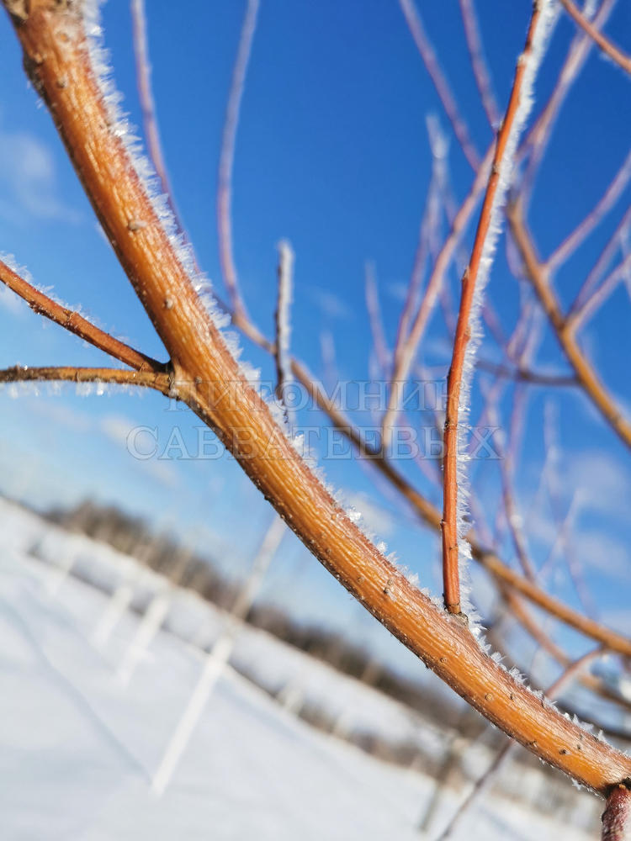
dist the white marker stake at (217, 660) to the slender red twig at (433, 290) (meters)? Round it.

1.99 m

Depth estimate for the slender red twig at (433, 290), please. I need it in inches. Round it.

23 in

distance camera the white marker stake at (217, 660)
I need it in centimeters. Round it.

235 cm

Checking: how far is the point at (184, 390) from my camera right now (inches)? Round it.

18 in

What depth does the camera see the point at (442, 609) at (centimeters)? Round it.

46 cm

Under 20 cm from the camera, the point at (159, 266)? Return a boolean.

false

